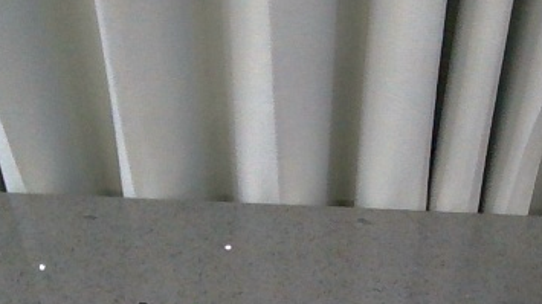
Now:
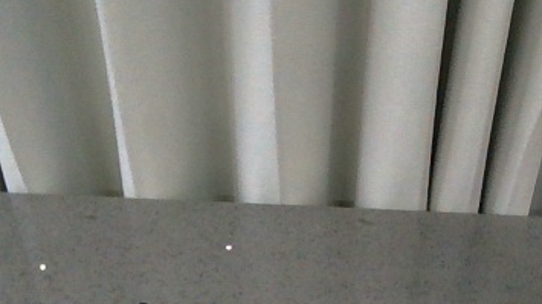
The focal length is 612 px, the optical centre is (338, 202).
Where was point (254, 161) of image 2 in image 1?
[253, 161]
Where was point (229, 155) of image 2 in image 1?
[229, 155]
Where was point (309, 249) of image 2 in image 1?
[308, 249]
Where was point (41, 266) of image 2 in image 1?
[41, 266]
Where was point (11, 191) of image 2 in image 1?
[10, 191]
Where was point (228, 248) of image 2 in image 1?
[227, 248]
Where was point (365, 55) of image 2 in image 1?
[364, 55]
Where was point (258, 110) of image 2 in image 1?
[258, 110]
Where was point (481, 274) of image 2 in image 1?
[481, 273]
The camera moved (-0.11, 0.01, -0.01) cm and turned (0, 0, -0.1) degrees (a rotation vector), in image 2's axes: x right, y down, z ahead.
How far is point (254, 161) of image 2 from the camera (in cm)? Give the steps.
Match in image 1: (253, 161)
Lens distortion: small
Without the rotation = (253, 161) rotated by (0, 0, 0.1) degrees = (253, 161)
Disparity in x = 253 − 254 = -1 px, too small to triangulate
Depth ≈ 65.2 cm
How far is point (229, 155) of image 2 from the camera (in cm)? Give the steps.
Match in image 1: (229, 155)
Lens distortion: small
Without the rotation = (229, 155) rotated by (0, 0, 0.1) degrees = (229, 155)
Disparity in x = 229 − 229 = 0 px, too small to triangulate
Depth ≈ 68.0 cm
